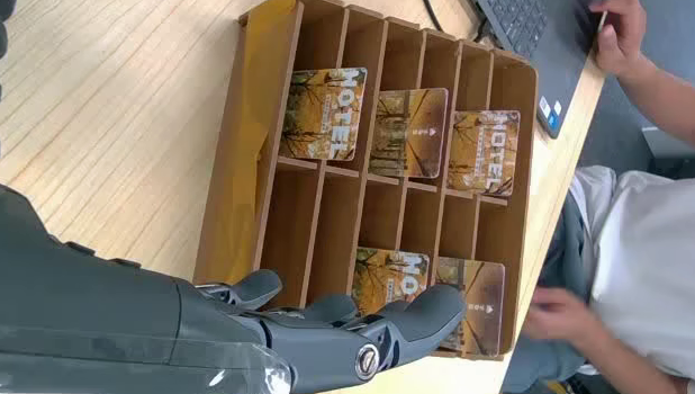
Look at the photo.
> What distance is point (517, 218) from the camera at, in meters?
Around 0.332m.
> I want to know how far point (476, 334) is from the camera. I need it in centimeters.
31.1cm, roughly.
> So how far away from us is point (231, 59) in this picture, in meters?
Estimated at 0.319m.
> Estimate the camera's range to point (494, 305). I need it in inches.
Estimated at 12.2in.
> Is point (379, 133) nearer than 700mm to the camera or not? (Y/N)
Y
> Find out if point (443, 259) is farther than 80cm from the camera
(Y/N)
N
